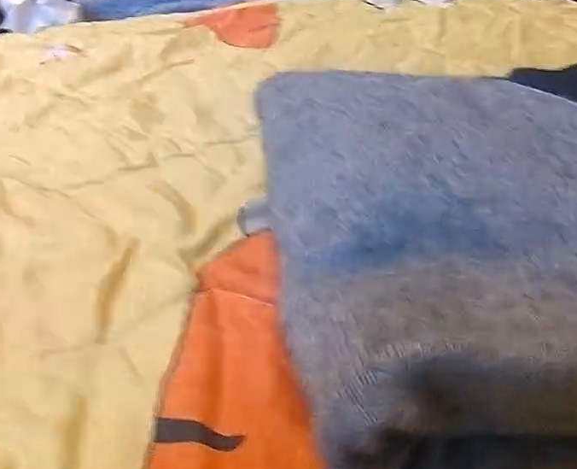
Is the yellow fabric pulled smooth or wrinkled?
Wrinkled
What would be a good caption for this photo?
A folded grey knit garment lies on a yellow and orange patterned bedspread.
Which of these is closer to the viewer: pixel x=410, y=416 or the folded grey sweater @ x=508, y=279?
pixel x=410, y=416
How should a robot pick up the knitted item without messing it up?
Support it from underneath and lift all its layers together, keeping it level.
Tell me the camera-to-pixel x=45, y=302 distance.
approx. 0.232 meters
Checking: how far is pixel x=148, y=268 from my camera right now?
approx. 0.245 meters
